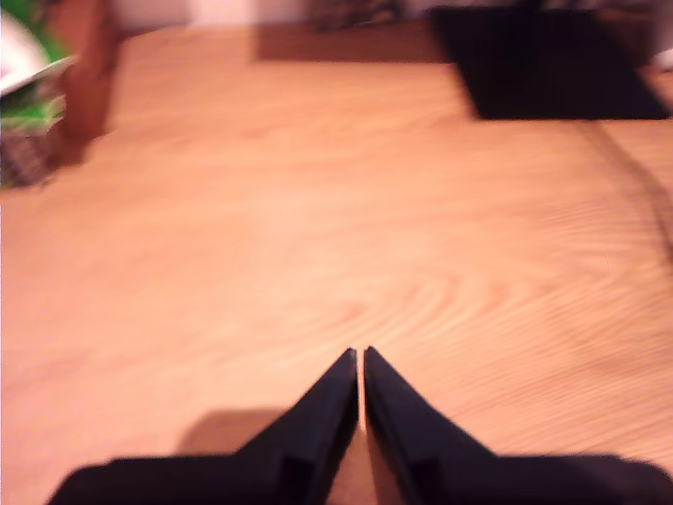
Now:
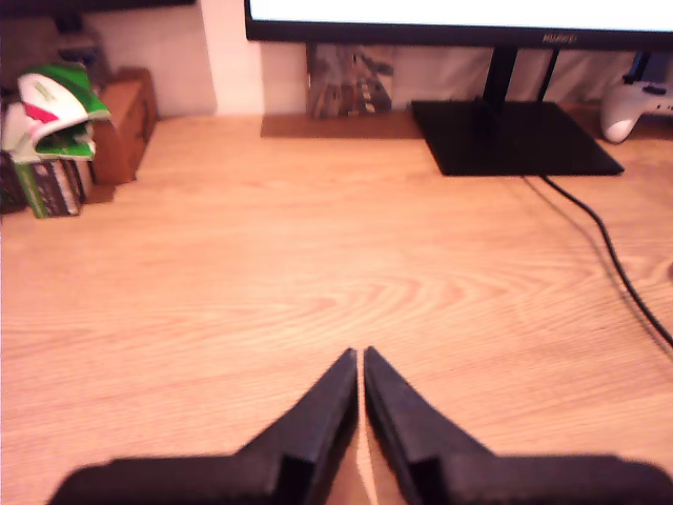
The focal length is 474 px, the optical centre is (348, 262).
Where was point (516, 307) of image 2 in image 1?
[568, 308]
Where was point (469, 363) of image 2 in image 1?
[521, 387]
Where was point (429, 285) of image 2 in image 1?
[470, 280]
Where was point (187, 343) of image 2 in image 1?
[203, 370]
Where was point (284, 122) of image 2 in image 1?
[281, 37]
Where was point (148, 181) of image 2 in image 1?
[126, 132]
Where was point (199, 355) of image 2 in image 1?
[219, 386]
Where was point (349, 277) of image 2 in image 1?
[379, 271]
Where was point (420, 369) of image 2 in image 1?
[468, 397]
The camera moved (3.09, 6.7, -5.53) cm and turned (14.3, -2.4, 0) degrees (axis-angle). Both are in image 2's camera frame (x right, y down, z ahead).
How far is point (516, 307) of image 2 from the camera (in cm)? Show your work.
Match in image 1: (568, 308)
Lens distortion: small
Corrected for the turn = (568, 308) rotated by (-14.3, 2.4, 0) degrees = (607, 435)
Shift in y = 435 - 307 = 128 px
Pixels from centre = 435 - 262 = 173 px
Depth = (focal length * move down - pixels from centre * move ahead) / shift = (474 * 6.7 - 173 * (-5.53)) / 128 = (3175.8 - (-956.69)) / 128 = 4132.49 / 128 = 32.3 cm
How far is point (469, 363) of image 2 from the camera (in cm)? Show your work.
Match in image 1: (521, 387)
Lens distortion: small
Corrected for the turn = (521, 387) rotated by (-14.3, 2.4, 0) degrees = (564, 529)
Shift in y = 529 - 363 = 166 px
Pixels from centre = 529 - 262 = 267 px
Depth = (focal length * move down - pixels from centre * move ahead) / shift = (474 * 6.7 - 267 * (-5.53)) / 166 = (3175.8 - (-1476.51)) / 166 = 4652.31 / 166 = 28.0 cm
